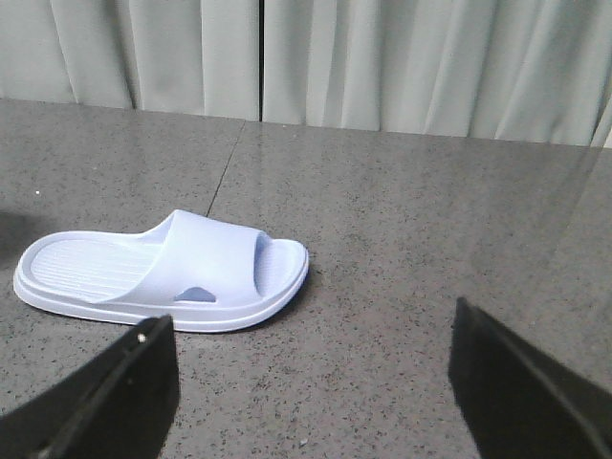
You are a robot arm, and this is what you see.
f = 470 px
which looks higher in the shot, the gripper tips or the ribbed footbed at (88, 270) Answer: the ribbed footbed at (88, 270)
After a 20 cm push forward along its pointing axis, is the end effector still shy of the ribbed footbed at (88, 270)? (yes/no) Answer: yes
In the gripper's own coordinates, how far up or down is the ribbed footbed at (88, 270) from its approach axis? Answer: down by 10.7 cm
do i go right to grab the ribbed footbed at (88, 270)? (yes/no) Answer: no
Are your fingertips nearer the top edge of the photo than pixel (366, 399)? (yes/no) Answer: yes
